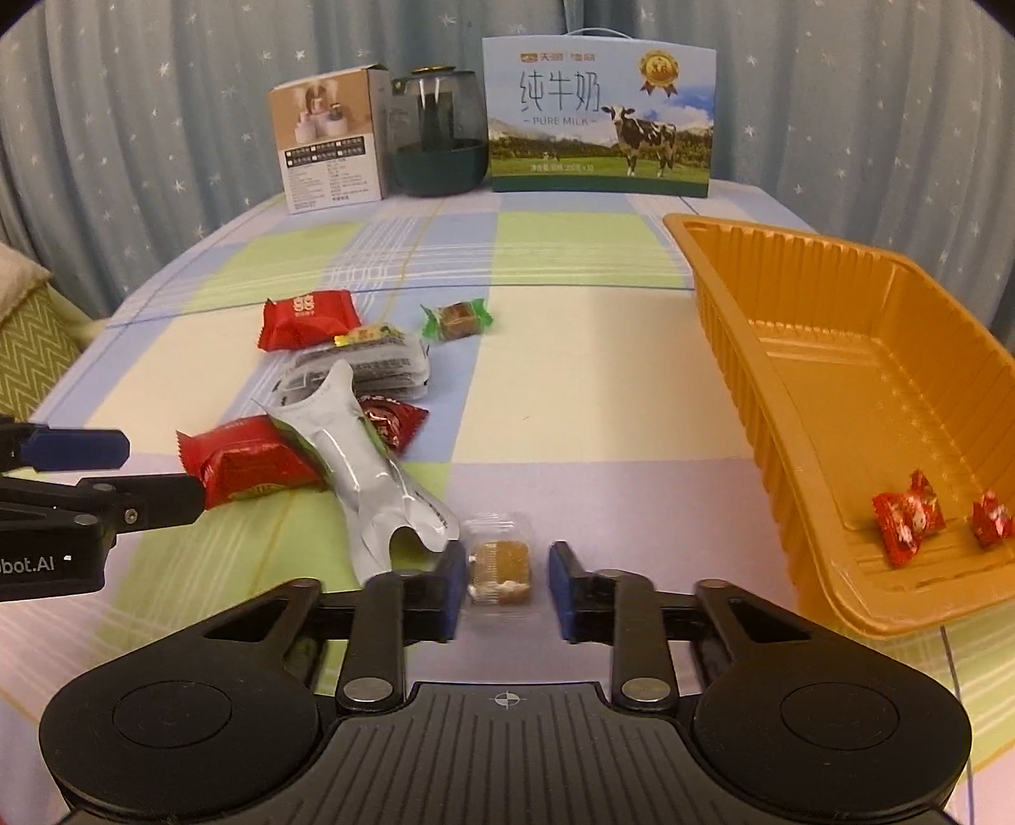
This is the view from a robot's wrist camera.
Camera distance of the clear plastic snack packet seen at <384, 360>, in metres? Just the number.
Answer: 0.242
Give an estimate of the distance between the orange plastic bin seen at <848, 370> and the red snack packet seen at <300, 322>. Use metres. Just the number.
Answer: 0.362
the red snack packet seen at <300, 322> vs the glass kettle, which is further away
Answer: glass kettle
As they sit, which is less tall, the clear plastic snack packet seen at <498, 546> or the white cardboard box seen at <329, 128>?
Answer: clear plastic snack packet
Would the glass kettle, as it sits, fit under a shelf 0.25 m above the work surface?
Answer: Yes
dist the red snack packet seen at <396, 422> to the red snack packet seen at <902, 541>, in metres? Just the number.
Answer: 0.241
